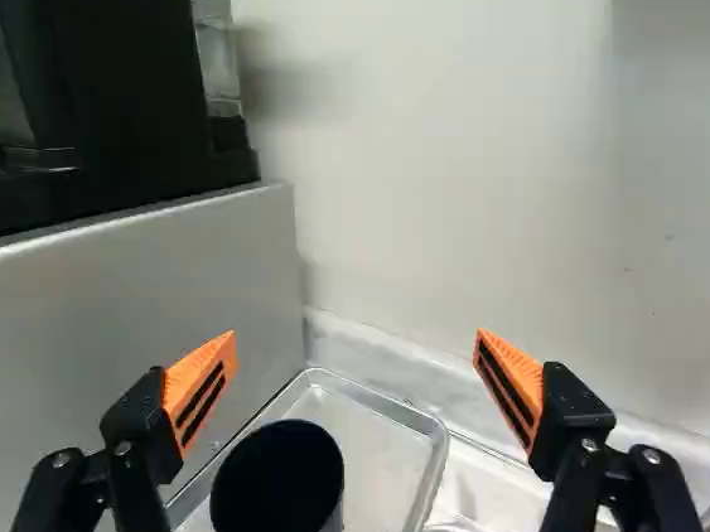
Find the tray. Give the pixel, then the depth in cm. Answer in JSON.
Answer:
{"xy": [373, 440], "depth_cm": 40.5}

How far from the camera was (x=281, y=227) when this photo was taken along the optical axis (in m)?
0.366

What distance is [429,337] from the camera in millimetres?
435

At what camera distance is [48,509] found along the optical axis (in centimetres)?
8.3

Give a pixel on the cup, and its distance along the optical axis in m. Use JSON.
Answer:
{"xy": [278, 492], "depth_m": 0.261}

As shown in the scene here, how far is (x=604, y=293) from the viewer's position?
310 millimetres

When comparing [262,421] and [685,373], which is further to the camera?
[262,421]

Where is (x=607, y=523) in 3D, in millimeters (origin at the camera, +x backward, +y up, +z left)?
(-311, -277, -271)

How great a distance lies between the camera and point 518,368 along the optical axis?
0.449ft

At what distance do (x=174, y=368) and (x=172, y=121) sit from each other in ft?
0.741

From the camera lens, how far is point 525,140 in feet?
0.976

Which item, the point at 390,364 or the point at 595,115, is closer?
the point at 595,115

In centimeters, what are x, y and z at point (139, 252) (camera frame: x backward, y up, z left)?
(-23.0, 1.0, 16.5)

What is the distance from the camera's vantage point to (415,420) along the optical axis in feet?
1.360

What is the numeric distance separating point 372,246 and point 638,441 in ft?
1.230

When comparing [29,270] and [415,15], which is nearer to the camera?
[29,270]

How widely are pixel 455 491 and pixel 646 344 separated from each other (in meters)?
0.263

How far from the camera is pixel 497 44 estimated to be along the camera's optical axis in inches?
11.08

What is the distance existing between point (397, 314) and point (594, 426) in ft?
1.144
